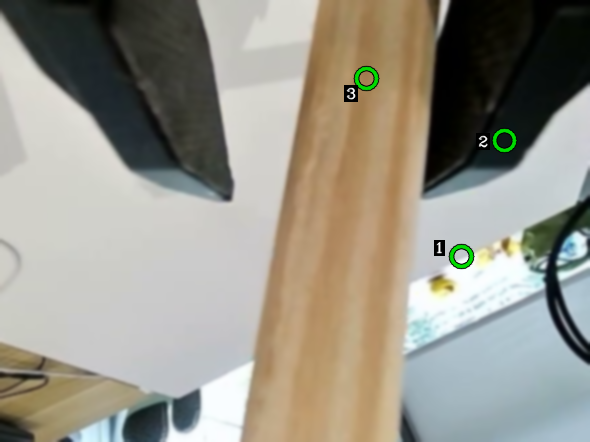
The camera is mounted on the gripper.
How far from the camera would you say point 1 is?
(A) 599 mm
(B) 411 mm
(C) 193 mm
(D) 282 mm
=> (A)
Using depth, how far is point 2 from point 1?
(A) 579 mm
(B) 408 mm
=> (A)
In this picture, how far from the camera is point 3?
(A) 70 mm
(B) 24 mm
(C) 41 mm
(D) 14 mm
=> (A)
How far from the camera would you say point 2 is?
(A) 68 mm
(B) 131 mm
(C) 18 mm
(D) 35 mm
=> (A)
